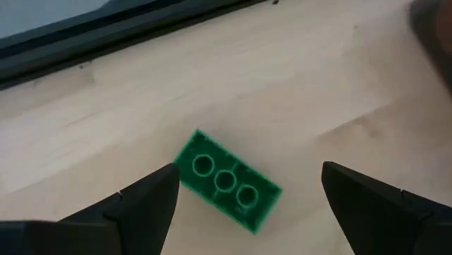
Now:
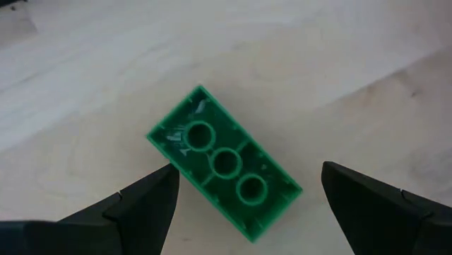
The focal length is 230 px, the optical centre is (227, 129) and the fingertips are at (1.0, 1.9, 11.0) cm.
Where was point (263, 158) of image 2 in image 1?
[251, 172]
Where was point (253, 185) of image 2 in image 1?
[248, 194]
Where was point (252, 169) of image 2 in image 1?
[244, 181]
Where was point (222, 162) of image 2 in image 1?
[222, 181]
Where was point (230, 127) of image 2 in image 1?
[224, 155]
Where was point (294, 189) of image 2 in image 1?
[277, 190]
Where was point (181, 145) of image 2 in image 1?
[191, 173]
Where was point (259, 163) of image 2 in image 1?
[249, 177]
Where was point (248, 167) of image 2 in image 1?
[241, 180]
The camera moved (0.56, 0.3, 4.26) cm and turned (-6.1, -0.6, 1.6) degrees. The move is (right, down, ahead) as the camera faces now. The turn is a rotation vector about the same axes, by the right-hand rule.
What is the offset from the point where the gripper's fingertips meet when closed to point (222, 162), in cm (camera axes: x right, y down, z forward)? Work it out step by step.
Same point in image 1: (222, 181)
Lens distortion: small
With the camera's turn undone = (222, 181) rotated by (6.1, 0.6, -1.6) degrees = (226, 156)
Parallax in y = 156 - 162 = -6 px, too small to triangulate
Estimated depth ≈ 10.5 cm
Right of the camera = (x - centre x) × depth / focal length = (222 - 227) × 10.5 / 230 = -0.2 cm
Down from the camera = (y - centre y) × depth / focal length = (162 - 129) × 10.5 / 230 = 1.5 cm
From the fingertips = (right, down, depth) - fingertips = (-0.2, 1.5, 10.5) - (1.0, 1.9, 11.0) = (-1.2, -0.4, -0.5) cm
Between the fingers? yes
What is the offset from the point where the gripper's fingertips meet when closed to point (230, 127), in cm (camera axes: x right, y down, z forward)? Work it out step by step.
Same point in image 1: (224, 155)
Lens distortion: small
With the camera's turn undone = (224, 155) rotated by (6.1, 0.6, -1.6) degrees = (227, 130)
Parallax in x = 227 - 230 = -3 px, too small to triangulate
Estimated depth ≈ 10.9 cm
Right of the camera = (x - centre x) × depth / focal length = (230 - 227) × 10.9 / 230 = 0.1 cm
Down from the camera = (y - centre y) × depth / focal length = (127 - 129) × 10.9 / 230 = -0.1 cm
From the fingertips = (right, down, depth) - fingertips = (0.1, -0.1, 10.9) - (1.0, 1.9, 11.0) = (-0.9, -2.0, -0.1) cm
Between the fingers? no
